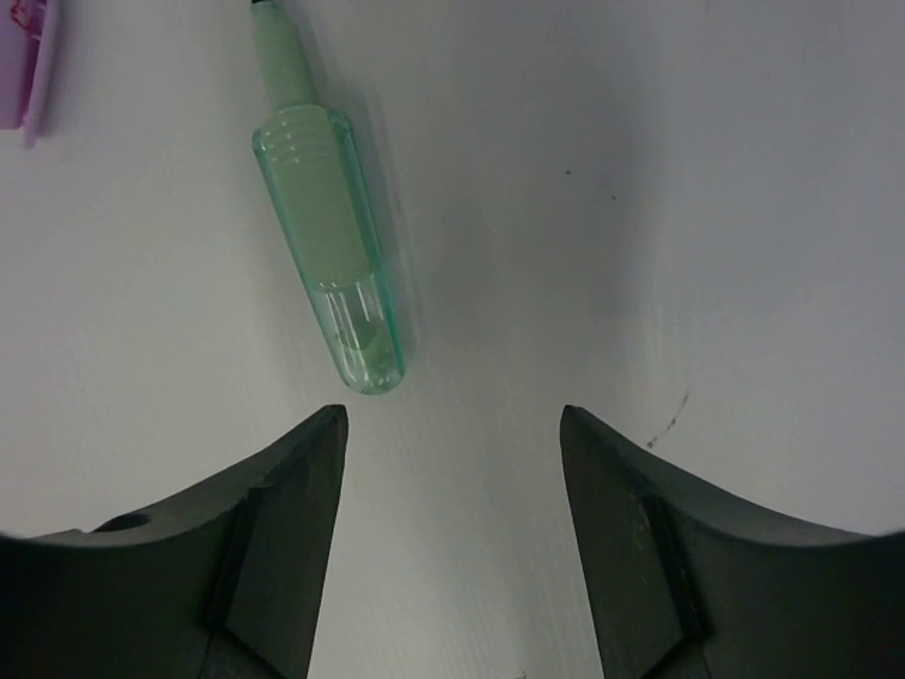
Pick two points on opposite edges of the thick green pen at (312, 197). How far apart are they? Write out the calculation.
Real size ≈ 2.6 cm
Edge pixels: (275, 211), (362, 180)
Size in pixels = √((362 − 275)² + (211 − 180)²) = 92 px
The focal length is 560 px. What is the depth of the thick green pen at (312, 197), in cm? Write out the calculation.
Distance = focal length × real size / size in pixels = 560 × 2.6 / 92 = 15.8 cm
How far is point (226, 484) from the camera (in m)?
0.091
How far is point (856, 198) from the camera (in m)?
0.161
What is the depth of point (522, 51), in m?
0.148
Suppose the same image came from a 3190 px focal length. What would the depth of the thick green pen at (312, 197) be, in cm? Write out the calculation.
Distance = focal length × real size / size in pixels = 3190 × 2.6 / 92 = 90.2 cm
